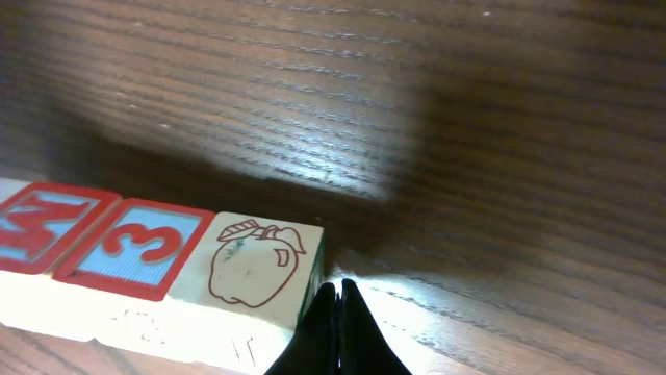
i need the depth for the point at (114,213)
Answer in inches. ~3.7 inches
I'm wondering how far the point at (410,216) is from the point at (271,105). Answer in inches. ~2.0 inches
Say the depth of the point at (365,113). Answer in inches. ~3.6 inches
Tell me the distance from the viewpoint to the point at (265,198). Answer in inches. ~4.2 inches
How long would a straight line from the point at (114,213) to the point at (365,113) be, in inches? ~3.0 inches
How far away from the viewer does the point at (271,105) sit, in inches? ~3.9 inches
